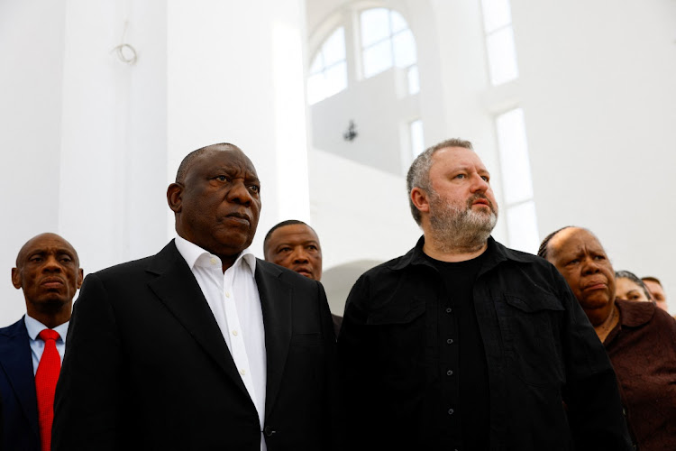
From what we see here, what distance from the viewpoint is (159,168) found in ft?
18.0

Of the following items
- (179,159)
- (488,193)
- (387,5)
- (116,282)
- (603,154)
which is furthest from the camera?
(387,5)

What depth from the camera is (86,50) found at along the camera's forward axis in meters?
5.82

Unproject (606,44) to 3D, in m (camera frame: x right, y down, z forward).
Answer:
(3.67, -2.47, 10.67)

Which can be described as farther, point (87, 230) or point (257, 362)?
point (87, 230)

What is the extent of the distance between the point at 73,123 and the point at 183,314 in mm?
3702

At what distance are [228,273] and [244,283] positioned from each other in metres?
0.07

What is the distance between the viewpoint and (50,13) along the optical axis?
582 centimetres

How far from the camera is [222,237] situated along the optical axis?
251 centimetres

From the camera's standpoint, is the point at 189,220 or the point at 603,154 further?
the point at 603,154

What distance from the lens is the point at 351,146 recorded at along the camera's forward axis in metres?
14.0

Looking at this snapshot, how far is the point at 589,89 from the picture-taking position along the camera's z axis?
10.8 meters

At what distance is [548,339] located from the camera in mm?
2613

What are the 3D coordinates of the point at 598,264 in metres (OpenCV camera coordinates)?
(1.14, 0.17, 3.42)

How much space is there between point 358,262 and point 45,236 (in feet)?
22.7

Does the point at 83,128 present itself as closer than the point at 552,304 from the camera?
No

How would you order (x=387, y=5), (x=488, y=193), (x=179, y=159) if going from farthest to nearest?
(x=387, y=5) → (x=179, y=159) → (x=488, y=193)

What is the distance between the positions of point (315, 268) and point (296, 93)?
240 centimetres

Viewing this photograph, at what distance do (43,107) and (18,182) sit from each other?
1.90 feet

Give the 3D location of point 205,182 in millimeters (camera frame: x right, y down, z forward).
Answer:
(-437, -141, 2562)

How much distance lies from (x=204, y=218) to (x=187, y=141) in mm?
3159

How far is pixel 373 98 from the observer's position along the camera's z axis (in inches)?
548

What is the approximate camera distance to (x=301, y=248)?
4359 mm
